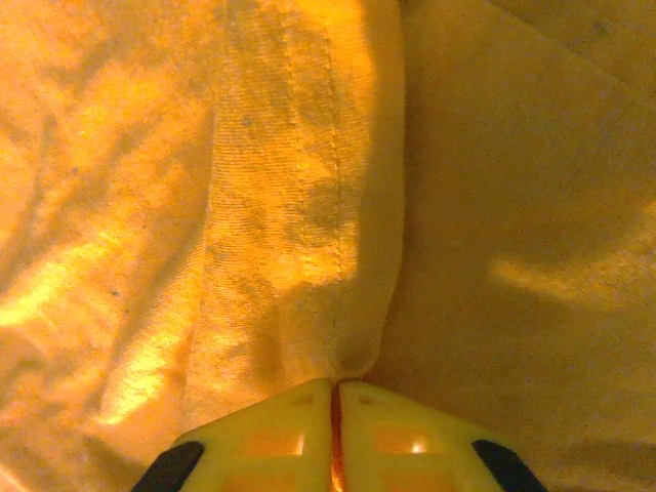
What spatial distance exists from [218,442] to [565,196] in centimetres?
7.7

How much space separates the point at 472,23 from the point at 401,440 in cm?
7.8

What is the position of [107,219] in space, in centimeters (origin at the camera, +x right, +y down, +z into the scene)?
(-6.8, -0.9, 12.2)

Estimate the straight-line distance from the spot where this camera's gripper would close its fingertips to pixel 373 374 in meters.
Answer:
0.014

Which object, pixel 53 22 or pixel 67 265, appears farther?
pixel 67 265

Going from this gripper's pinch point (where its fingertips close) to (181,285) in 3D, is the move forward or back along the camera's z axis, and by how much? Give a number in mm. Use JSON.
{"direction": "forward", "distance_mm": 23}

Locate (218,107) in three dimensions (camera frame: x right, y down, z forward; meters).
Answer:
(-0.025, -0.032, 0.091)

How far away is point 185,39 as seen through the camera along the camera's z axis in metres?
0.097

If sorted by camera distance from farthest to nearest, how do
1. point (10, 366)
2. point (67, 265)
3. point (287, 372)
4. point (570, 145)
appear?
point (10, 366)
point (67, 265)
point (287, 372)
point (570, 145)

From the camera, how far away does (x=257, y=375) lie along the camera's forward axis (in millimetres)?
104

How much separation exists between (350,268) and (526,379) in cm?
4.7

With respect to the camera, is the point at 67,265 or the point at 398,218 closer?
the point at 398,218

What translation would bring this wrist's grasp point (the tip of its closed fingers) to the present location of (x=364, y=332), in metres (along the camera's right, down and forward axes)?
(0.007, -0.016, 0.000)

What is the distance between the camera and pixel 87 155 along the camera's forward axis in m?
0.118

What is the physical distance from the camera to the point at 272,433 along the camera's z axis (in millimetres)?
72

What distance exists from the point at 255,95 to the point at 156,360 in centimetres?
8.7

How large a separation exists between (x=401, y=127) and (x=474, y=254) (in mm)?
31

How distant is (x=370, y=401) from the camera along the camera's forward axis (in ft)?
0.258

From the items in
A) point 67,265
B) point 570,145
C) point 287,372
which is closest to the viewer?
point 570,145

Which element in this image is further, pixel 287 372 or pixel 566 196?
pixel 287 372

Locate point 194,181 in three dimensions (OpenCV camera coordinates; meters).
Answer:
(-0.036, -0.018, 0.107)

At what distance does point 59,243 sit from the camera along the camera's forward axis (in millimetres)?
132

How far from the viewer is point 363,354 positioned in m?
0.094

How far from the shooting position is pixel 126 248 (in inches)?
4.80

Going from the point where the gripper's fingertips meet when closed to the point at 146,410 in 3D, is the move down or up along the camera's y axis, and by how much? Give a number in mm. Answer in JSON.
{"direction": "down", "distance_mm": 20}

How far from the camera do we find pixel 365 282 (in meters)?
0.090

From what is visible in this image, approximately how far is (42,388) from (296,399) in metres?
0.137
